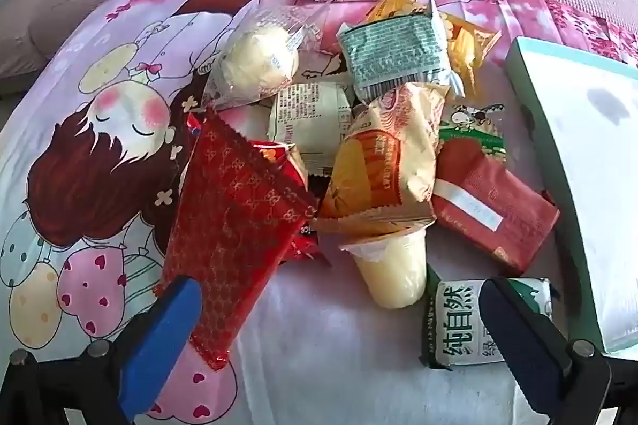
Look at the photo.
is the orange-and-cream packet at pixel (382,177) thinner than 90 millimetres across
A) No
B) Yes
B
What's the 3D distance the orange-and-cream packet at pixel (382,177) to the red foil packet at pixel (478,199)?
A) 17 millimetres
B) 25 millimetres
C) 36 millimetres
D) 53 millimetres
D
